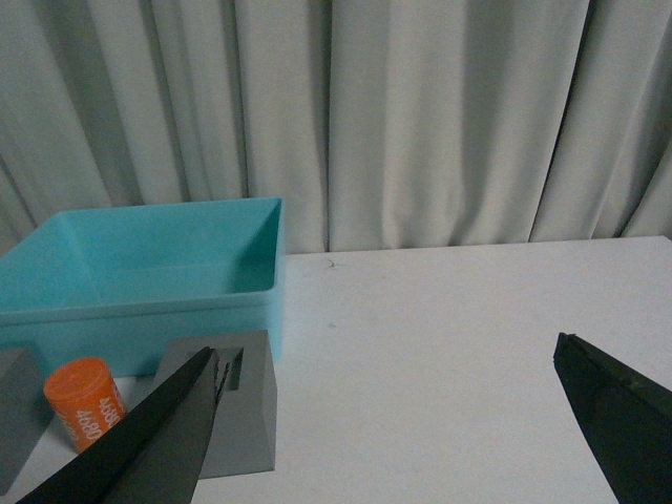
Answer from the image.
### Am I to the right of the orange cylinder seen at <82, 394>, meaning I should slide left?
yep

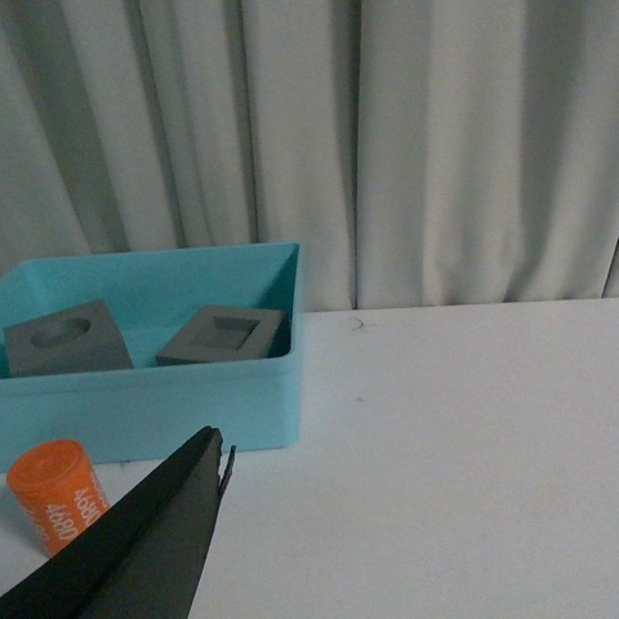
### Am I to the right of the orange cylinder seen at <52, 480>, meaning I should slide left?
yep

